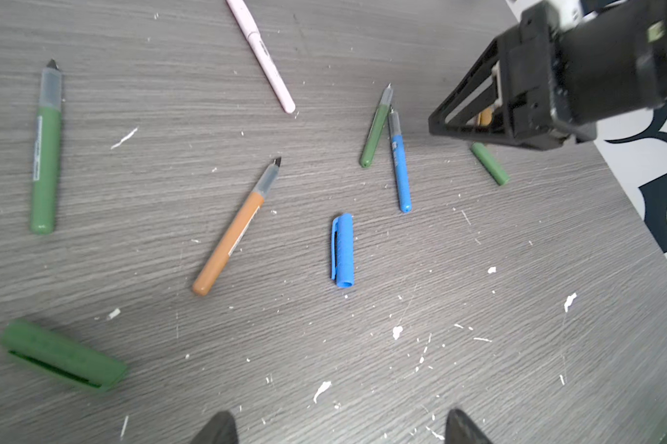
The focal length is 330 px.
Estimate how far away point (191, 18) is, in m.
0.299
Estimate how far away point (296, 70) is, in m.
0.329
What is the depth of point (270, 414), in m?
0.203
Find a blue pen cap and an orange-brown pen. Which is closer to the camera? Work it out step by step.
Blue pen cap: at (342, 227), depth ≈ 26.5 cm
Orange-brown pen: at (231, 237), depth ≈ 22.6 cm
Compare the depths: 22.6 < 26.5
Answer: orange-brown pen
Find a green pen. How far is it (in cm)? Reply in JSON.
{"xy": [46, 168], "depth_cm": 19.6}
